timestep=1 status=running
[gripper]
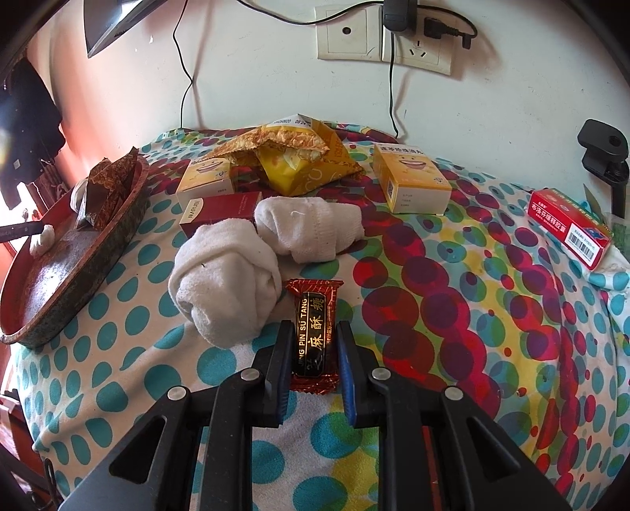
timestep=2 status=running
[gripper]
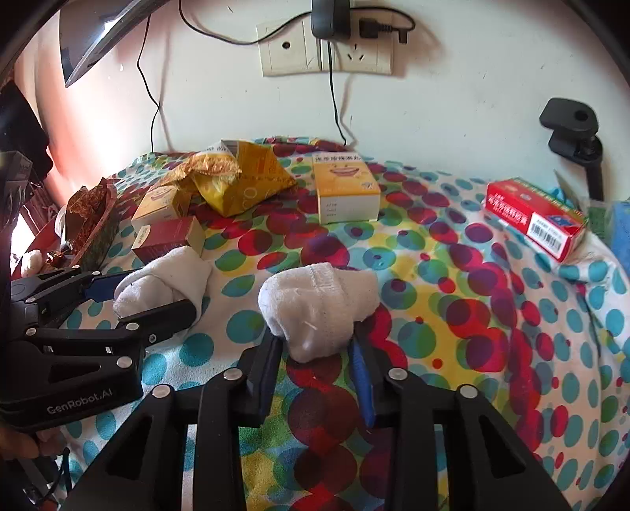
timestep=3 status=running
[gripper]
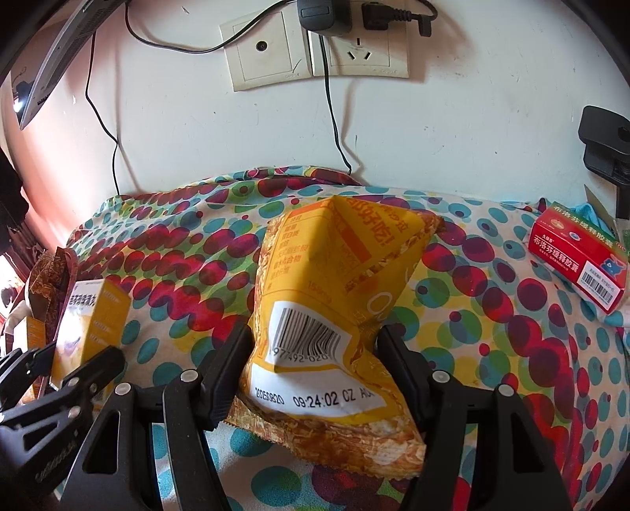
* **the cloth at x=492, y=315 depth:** 5 inches
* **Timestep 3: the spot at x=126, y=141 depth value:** 10 inches
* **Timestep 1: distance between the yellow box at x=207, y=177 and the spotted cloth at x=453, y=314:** 9 inches
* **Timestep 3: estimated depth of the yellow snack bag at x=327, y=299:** 3 inches
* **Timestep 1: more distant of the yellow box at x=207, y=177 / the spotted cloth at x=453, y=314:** the yellow box
